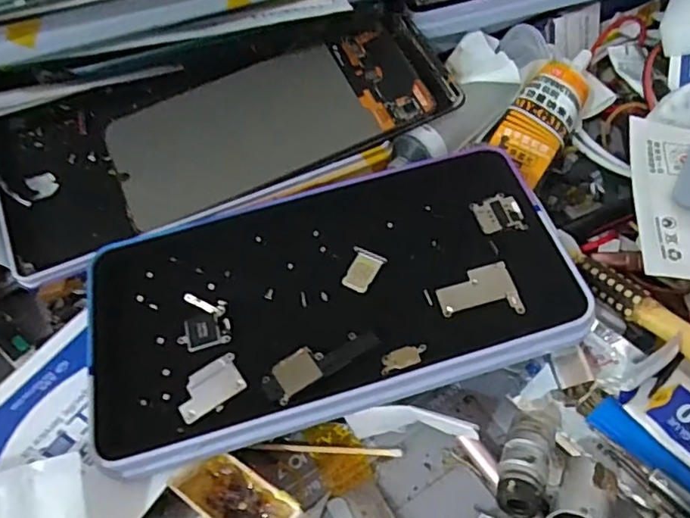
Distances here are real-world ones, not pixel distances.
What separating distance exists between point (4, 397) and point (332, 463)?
130mm

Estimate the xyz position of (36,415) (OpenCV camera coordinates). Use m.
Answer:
(-0.116, 0.059, 0.222)

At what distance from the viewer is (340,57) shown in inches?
11.62

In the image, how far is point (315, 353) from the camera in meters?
0.22

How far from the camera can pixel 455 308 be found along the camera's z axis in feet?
0.73

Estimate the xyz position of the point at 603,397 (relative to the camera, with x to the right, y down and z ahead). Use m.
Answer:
(0.099, 0.053, 0.215)

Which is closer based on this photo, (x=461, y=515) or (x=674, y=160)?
(x=461, y=515)

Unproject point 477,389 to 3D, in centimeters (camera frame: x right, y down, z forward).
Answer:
(5.5, 5.4, 23.6)

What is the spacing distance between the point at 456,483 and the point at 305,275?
3.94 inches

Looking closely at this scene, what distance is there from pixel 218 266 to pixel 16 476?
0.10 m

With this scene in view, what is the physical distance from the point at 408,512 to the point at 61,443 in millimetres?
130

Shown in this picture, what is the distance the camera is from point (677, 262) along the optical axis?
22.8 centimetres

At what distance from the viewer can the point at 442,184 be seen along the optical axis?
0.26 meters

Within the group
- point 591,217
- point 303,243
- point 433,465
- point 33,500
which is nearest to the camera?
point 33,500

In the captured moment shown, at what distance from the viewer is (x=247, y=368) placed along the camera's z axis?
21.8 centimetres

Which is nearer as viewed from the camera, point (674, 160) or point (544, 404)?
point (544, 404)

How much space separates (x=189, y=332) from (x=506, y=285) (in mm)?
126

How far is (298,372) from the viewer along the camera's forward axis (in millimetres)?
211

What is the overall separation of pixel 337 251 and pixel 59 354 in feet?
0.40

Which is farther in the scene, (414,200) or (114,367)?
(414,200)

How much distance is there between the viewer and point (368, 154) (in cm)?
27.9

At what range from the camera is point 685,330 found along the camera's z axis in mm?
209

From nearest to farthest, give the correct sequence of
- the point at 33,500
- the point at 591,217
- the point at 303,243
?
the point at 33,500 < the point at 303,243 < the point at 591,217
